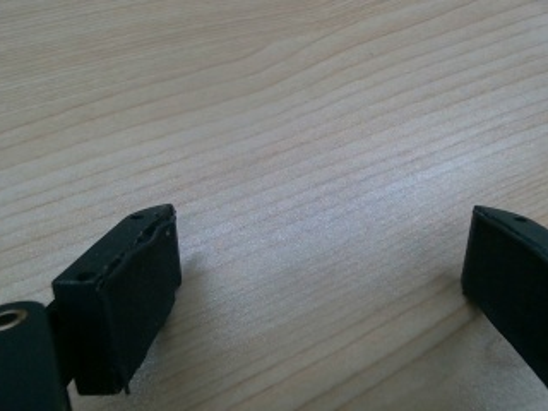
Prompt: I need to know which is nearer the camera, point (456, 149) or point (76, 79).
Response: point (456, 149)

Prompt: what is distance between point (242, 211) and point (394, 278)
In centimeters, please.
Response: 4.8

Prompt: distance camera point (242, 211)
In centimeters, please.
Response: 11.4

Prompt: camera to point (389, 151) longer than camera to point (182, 393)? Answer yes or no.
Response: Yes

Prompt: Along the viewing direction, how far away is point (5, 189)? In centimeters, please.
Response: 12.0

Prompt: What is the distance between the camera and point (394, 278)? In centimeters, please.
Response: 10.2

Prompt: What is the Euclidean distance between point (5, 189) and point (182, 393)? In centimeters, please.
Response: 8.6

